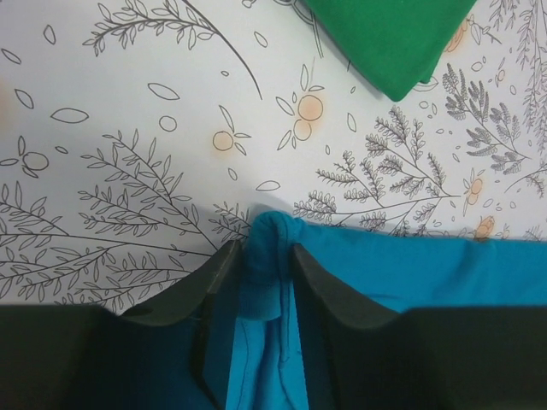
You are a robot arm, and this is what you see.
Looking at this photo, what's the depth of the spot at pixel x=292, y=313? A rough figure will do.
Maybe 0.16 m.
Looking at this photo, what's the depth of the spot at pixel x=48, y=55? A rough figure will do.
Maybe 0.10 m.
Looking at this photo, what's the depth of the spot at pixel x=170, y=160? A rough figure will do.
Maybe 0.13 m.
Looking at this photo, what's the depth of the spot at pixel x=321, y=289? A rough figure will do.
Maybe 0.09 m.
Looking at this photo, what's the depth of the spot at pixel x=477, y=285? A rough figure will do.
Maybe 0.23 m.
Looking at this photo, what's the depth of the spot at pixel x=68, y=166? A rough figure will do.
Maybe 0.11 m.
